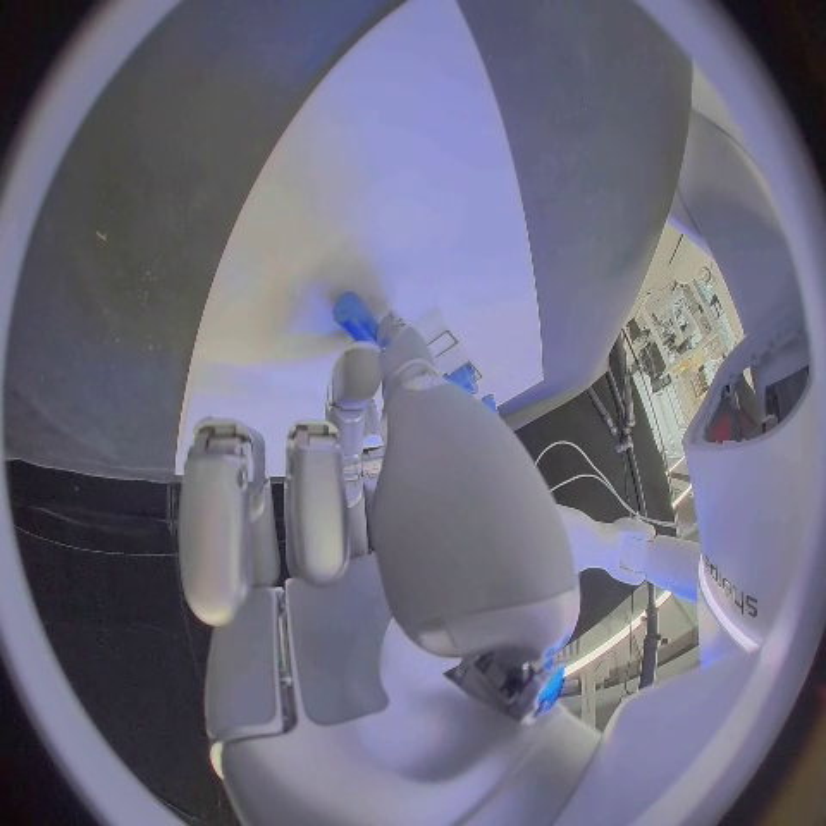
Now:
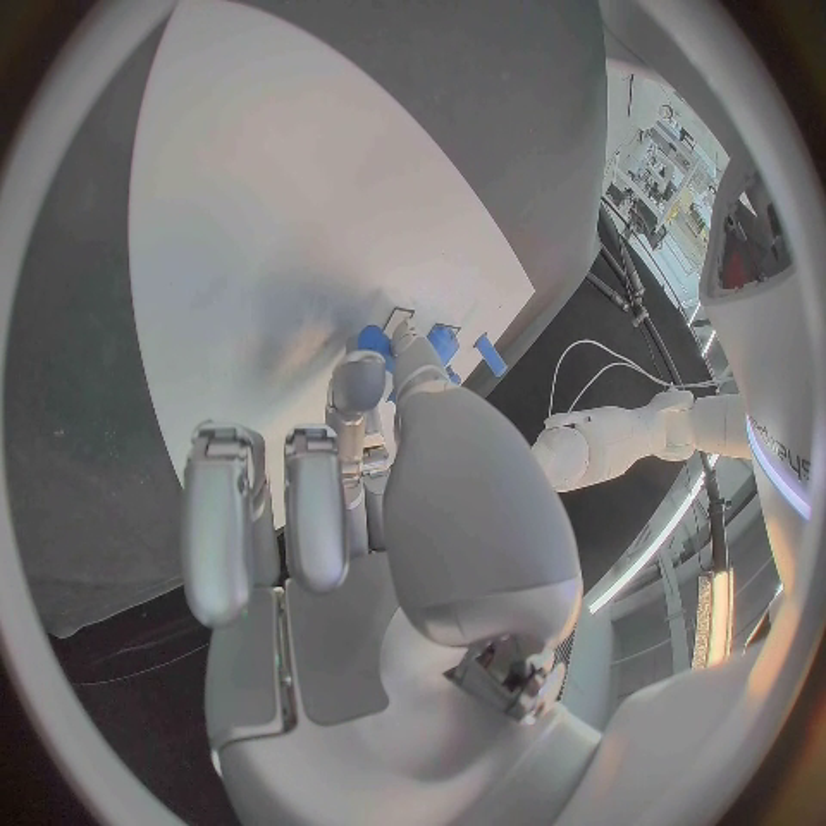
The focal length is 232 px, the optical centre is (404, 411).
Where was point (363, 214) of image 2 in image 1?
[458, 242]
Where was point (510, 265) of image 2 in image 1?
[534, 346]
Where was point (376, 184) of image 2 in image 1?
[476, 227]
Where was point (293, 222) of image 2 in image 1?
[411, 213]
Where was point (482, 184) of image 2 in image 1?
[542, 271]
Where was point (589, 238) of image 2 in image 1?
[603, 355]
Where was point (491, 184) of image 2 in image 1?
[547, 274]
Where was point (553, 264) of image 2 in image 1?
[566, 363]
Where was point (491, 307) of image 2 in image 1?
[506, 373]
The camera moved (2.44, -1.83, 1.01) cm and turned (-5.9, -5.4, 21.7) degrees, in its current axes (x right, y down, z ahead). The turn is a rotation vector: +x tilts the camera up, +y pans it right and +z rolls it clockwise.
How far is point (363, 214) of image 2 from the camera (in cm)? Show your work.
Match in image 1: (458, 242)
Lens distortion: too large to triangulate
Depth by eye ≈ 8.4 cm
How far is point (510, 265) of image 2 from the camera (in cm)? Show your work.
Match in image 1: (534, 346)
Lens distortion: too large to triangulate
Depth by eye ≈ 19.7 cm
